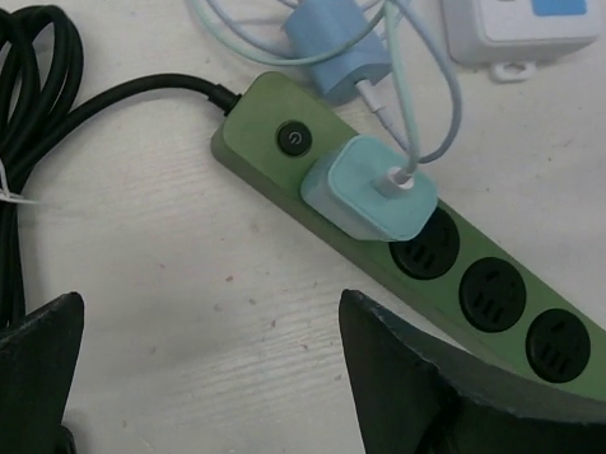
Which of left or right would make the claim 'the power socket isn't on the gripper's ___' a lie, judging by the camera view?

right

The teal plug at (371, 190) is not as close as the power socket to which side edge of the photo, left or right?

right

Scanning the gripper right-to-left across the camera view, does it line up with the loose blue plug at (336, 29) after or before crossing where it is now?

before

Would it be wrong to say the gripper is to the left of the teal plug at (371, 190) in the wrist camera image?

no

